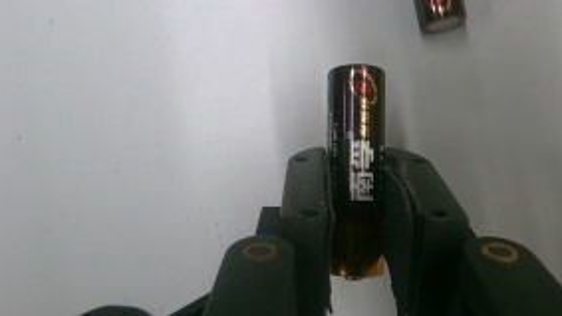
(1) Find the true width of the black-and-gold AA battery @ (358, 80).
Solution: Approximately 0.012 meters.
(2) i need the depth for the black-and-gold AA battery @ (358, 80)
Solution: Approximately 0.096 meters.
